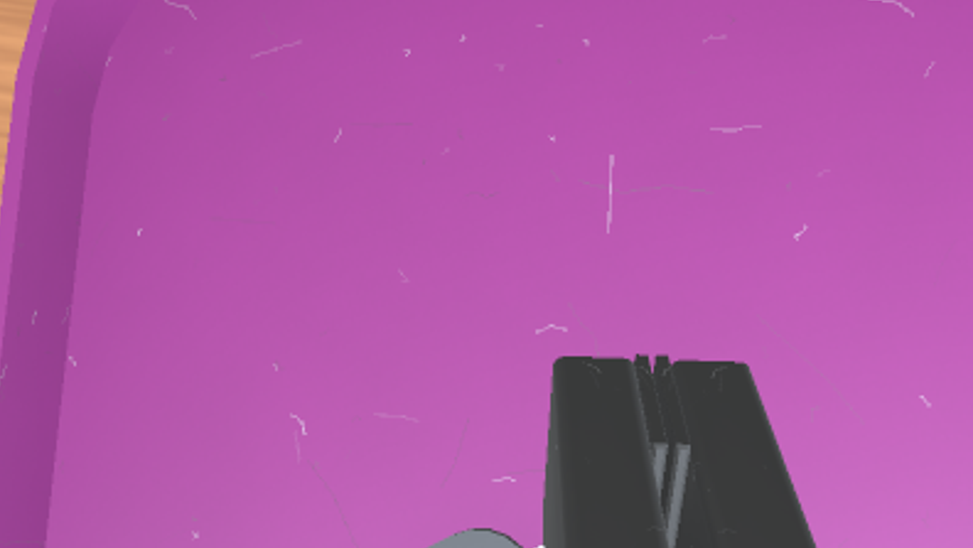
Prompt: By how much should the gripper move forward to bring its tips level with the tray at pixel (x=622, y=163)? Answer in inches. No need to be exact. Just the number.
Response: 3

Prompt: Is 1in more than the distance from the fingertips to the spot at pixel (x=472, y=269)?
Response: no

